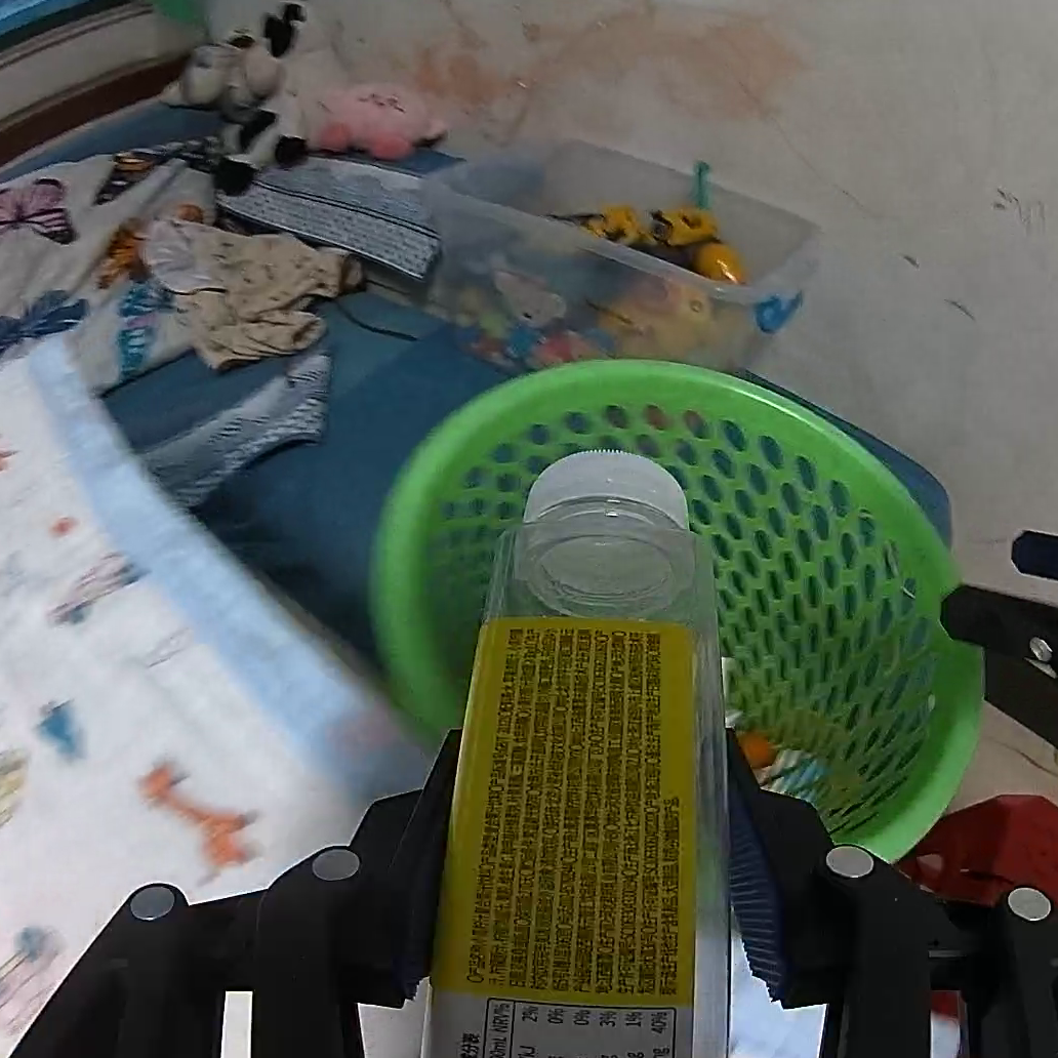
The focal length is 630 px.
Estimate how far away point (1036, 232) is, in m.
0.52
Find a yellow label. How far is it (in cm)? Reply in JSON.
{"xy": [567, 900], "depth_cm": 8.1}
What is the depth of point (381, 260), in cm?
80.6
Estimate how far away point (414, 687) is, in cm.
20.2
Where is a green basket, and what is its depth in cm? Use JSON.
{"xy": [835, 576], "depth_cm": 35.2}
